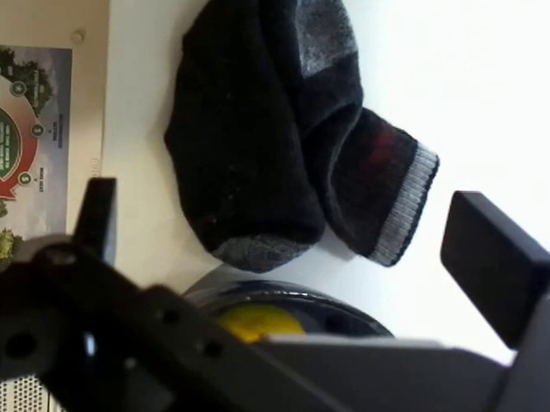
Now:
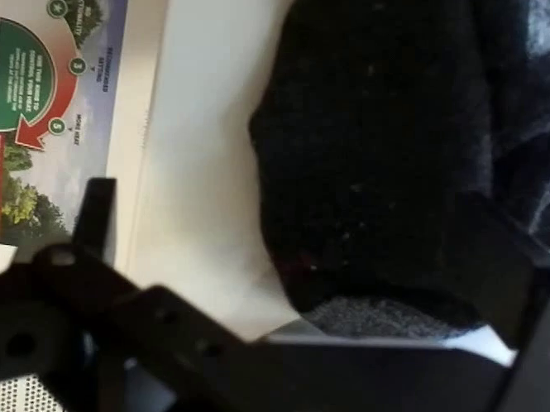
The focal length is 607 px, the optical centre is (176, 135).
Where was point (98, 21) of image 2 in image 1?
[50, 95]
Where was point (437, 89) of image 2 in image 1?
[262, 102]
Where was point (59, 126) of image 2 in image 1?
[27, 178]
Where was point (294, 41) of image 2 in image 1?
[182, 85]
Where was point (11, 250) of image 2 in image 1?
out of view
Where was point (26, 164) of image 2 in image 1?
[2, 212]
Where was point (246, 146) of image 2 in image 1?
[164, 153]
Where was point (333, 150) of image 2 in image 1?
[214, 145]
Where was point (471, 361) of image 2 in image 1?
on the gripper
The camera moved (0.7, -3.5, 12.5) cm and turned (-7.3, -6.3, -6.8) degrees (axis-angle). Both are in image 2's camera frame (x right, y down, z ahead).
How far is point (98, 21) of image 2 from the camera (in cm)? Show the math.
Same point in image 1: (50, 95)
Lens distortion: small
Without the rotation = (50, 95) rotated by (7.3, 6.3, 6.8) degrees = (127, 7)
Parallax in x = 127 - 98 = 29 px
Pixels from centre = 127 - 176 = -49 px
Depth = (focal length * move right - pixels from centre * move ahead) / parallax = (607 * 0.7 - (-49) * 12.5) / 29 = (424.9 - (-612.5)) / 29 = 1037.4 / 29 = 35.8 cm
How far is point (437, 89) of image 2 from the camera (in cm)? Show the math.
Same point in image 1: (262, 102)
Lens distortion: small
Without the rotation = (262, 102) rotated by (7.3, 6.3, 6.8) degrees = (341, 37)
Parallax in x = 341 - 437 = -96 px
Pixels from centre = 341 - 176 = 165 px
Depth = (focal length * move right - pixels from centre * move ahead) / parallax = (607 * 0.7 - 165 * 12.5) / (-96) = (424.9 - 2062.5) / (-96) = -1637.6 / (-96) = 17.1 cm
